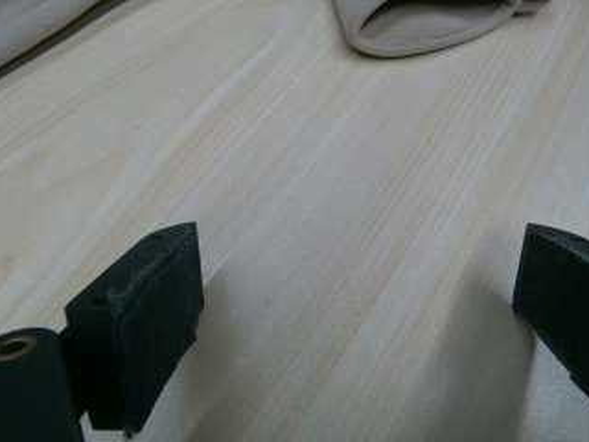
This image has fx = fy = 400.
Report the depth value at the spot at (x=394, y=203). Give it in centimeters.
11.6 centimetres.

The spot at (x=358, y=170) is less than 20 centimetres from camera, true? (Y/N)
Y.

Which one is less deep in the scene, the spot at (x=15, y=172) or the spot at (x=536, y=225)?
The spot at (x=536, y=225).

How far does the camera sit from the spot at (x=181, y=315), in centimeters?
8.1 centimetres.

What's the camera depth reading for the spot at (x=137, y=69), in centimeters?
14.9 centimetres.

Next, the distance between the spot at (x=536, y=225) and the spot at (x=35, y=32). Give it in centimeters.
18.5 centimetres.

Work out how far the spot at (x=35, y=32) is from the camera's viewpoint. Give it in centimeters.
16.0 centimetres.

